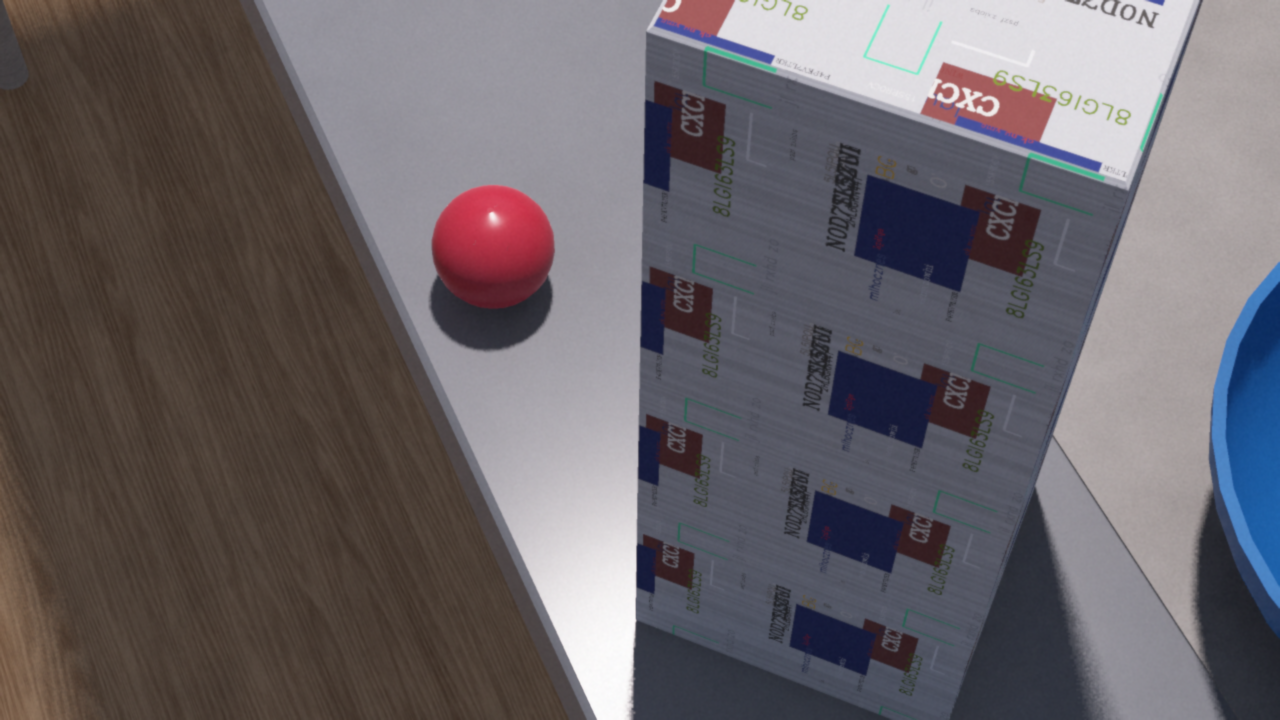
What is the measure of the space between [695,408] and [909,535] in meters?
0.049

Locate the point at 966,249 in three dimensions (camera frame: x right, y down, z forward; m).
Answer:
(0.051, -0.017, 0.337)

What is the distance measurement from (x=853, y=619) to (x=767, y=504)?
0.137 feet

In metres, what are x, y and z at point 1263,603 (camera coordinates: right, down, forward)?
(0.134, 0.052, 0.460)

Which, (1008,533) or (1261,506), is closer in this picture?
(1008,533)

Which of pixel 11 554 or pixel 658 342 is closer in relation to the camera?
pixel 658 342

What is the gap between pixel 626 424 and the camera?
531mm

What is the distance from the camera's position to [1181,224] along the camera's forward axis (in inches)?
22.21

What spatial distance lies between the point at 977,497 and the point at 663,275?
7.3 centimetres

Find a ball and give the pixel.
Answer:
[493, 246]

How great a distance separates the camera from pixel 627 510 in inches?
20.41

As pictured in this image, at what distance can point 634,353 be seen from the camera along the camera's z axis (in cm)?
54.2

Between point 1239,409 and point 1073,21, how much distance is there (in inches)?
7.88

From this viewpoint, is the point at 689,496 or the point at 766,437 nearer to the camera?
the point at 766,437

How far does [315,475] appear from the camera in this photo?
152.0 centimetres

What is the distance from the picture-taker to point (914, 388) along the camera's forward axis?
37.5 centimetres

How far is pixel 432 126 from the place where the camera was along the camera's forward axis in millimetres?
580

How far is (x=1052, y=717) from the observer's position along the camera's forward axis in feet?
1.611
